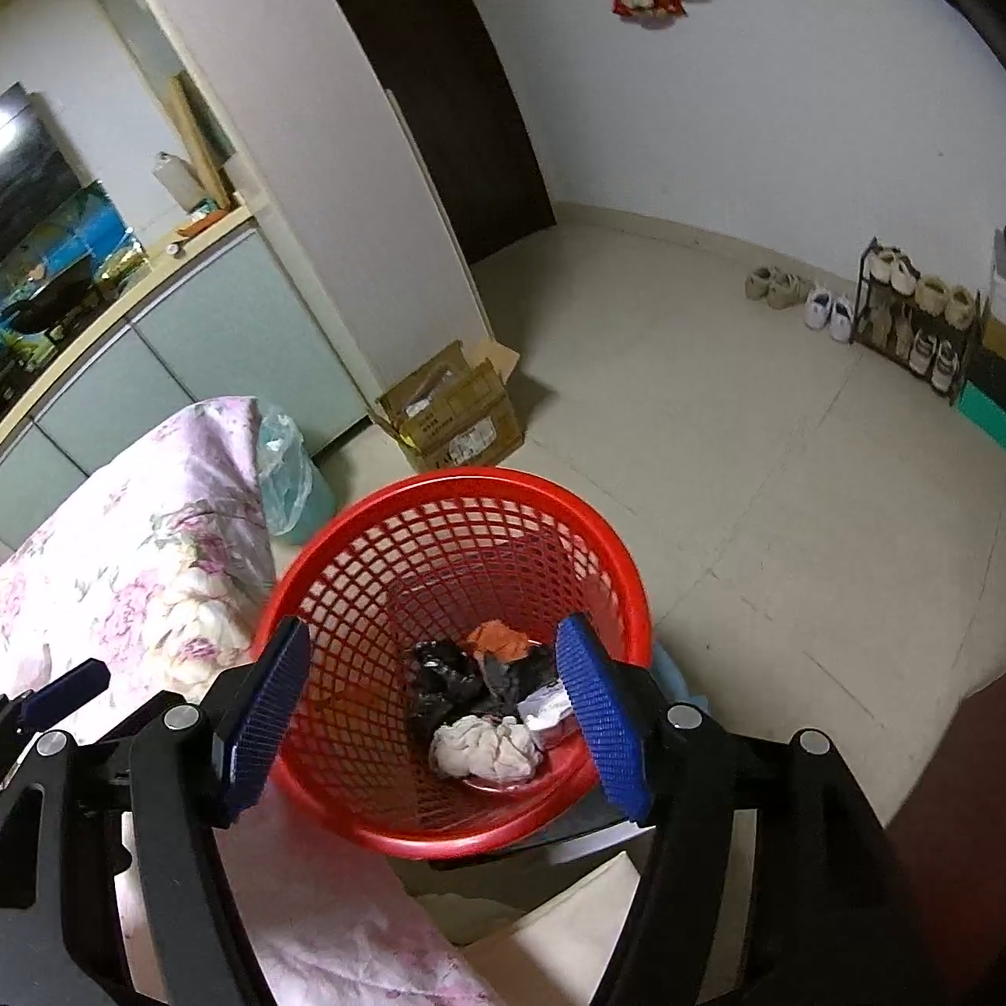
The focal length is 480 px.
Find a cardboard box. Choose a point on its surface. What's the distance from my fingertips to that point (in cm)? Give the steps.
Where the fingertips would meet: at (437, 638), depth ≈ 12.9 cm
Cardboard box: at (448, 415), depth ≈ 102.3 cm
Ahead = object depth - fingertip depth = 102.3 - 12.9 = 89.4 cm
Right of the fingertips ≈ 3.2 cm
Down from the fingertips ≈ -23.4 cm
Straight-line distance = √(ahead² + right² + down²) = √(89.4² + 3.2² + (-23.4)²) = 92.5 cm
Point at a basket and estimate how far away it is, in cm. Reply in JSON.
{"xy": [444, 551], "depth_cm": 31.4}
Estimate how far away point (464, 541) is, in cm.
30.9
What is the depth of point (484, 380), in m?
1.02
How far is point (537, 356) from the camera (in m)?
1.38
